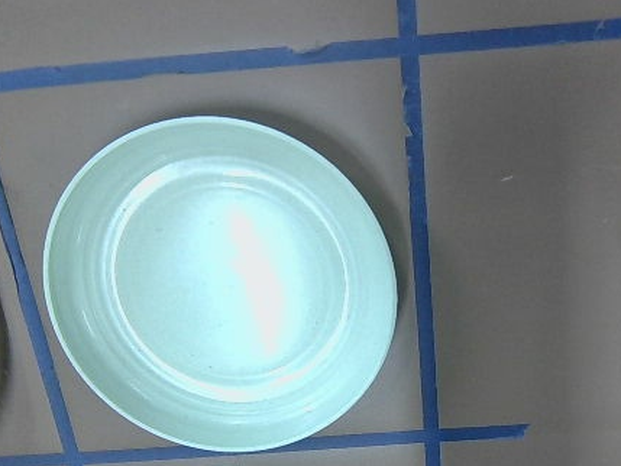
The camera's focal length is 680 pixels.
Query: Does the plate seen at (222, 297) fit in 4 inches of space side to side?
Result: No
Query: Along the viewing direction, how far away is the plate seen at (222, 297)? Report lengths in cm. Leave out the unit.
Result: 39.8
